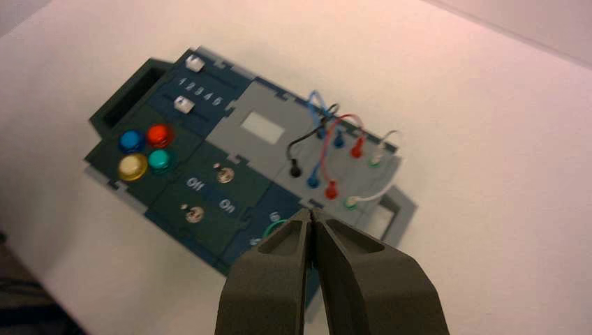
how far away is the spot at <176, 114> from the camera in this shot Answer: 36.7 cm
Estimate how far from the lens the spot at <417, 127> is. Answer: 43.9 cm
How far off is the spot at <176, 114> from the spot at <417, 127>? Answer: 33.7 cm
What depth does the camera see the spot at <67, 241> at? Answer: 40.4 cm
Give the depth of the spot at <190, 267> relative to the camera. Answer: 38.2 cm
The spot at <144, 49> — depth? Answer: 52.5 cm
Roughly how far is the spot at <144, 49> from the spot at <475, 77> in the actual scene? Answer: 56.0 cm
